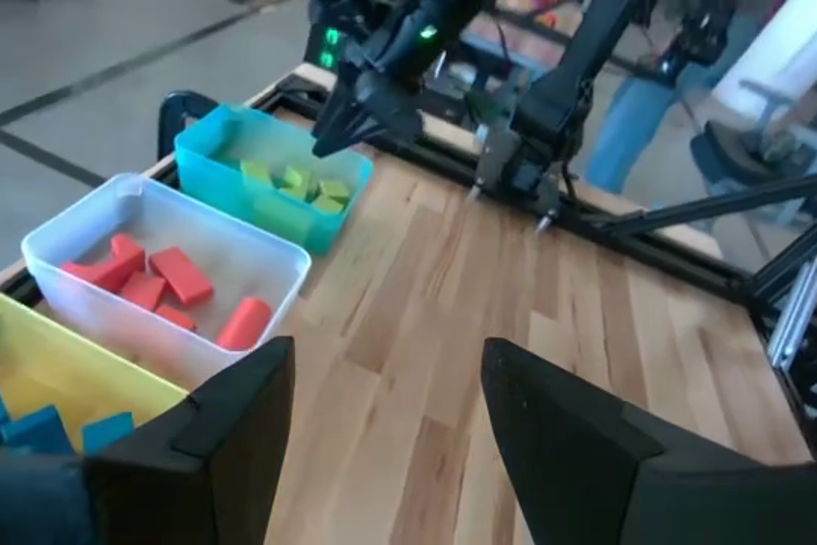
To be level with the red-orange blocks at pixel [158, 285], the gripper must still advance 0.284 m.
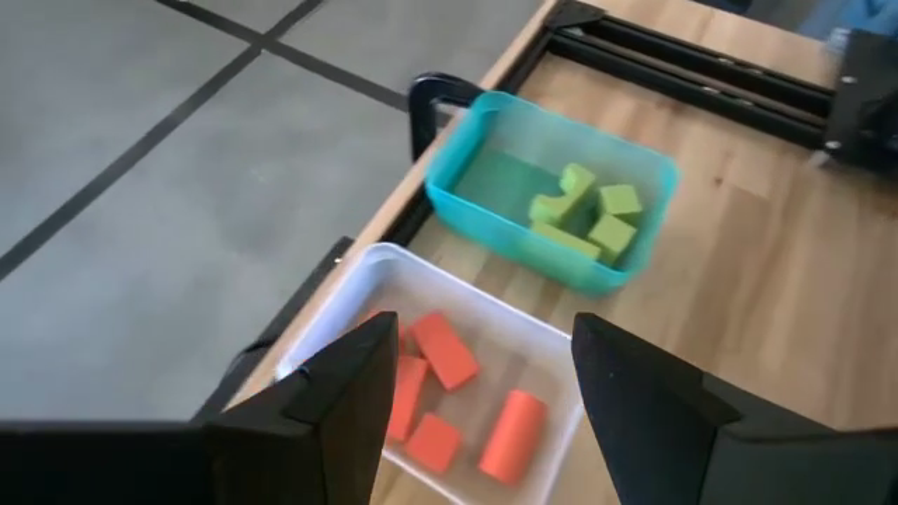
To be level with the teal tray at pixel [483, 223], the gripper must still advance 0.265 m.
